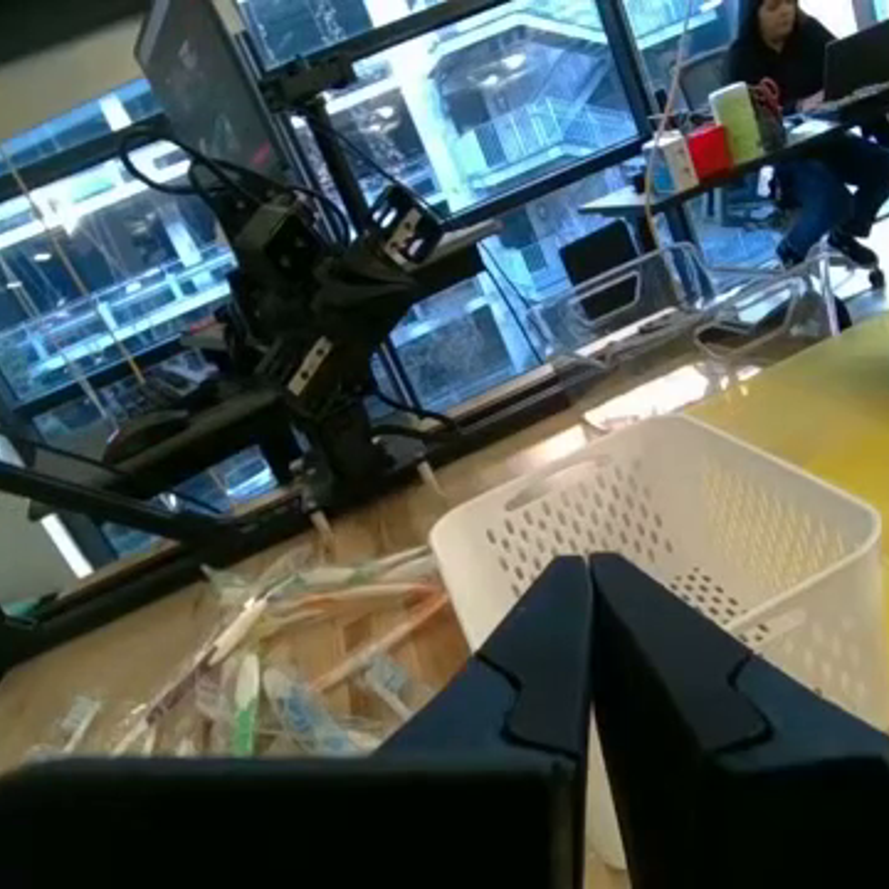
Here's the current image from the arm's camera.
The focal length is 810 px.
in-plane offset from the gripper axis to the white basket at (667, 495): right 2.6 inches / down 4.9 inches
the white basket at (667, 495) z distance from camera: 17.3 inches
